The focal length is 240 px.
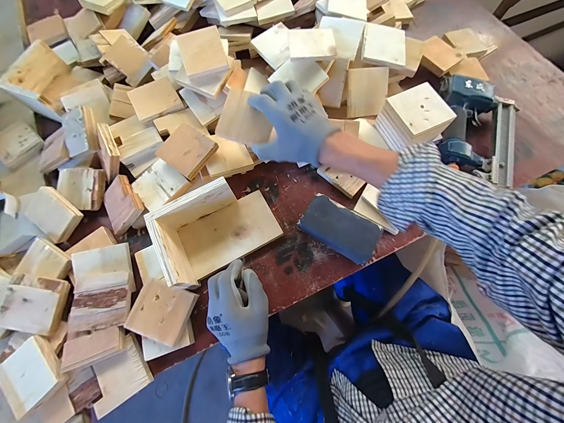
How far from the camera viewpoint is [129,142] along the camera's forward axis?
1.565 feet

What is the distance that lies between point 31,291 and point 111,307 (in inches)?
5.59

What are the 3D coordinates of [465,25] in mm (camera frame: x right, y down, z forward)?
(499, -505, 646)

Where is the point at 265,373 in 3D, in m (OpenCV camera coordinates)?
(-0.025, 0.239, 0.352)

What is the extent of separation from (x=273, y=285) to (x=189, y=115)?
14.96 inches

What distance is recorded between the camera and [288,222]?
1.531ft

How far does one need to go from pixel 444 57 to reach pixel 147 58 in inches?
26.86

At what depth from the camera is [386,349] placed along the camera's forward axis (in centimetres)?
45.3

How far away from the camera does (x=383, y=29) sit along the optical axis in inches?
19.45

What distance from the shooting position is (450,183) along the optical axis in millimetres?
292

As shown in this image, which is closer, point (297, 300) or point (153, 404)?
point (297, 300)

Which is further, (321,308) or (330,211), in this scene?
(321,308)

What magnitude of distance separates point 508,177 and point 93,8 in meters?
1.014

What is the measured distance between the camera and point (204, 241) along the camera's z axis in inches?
17.49

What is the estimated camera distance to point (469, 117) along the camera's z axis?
0.499 metres

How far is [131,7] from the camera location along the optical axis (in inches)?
24.18

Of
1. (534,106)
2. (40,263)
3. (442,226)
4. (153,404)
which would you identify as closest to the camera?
(442,226)

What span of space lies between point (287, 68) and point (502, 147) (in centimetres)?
45.2

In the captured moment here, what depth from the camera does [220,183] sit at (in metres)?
0.403

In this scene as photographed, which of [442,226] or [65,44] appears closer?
[442,226]

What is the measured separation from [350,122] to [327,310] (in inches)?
29.47

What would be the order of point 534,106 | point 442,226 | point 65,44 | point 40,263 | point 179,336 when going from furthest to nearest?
point 65,44 > point 534,106 > point 40,263 > point 179,336 > point 442,226

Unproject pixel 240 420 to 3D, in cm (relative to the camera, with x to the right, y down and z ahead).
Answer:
(-5.3, 26.7, 30.5)
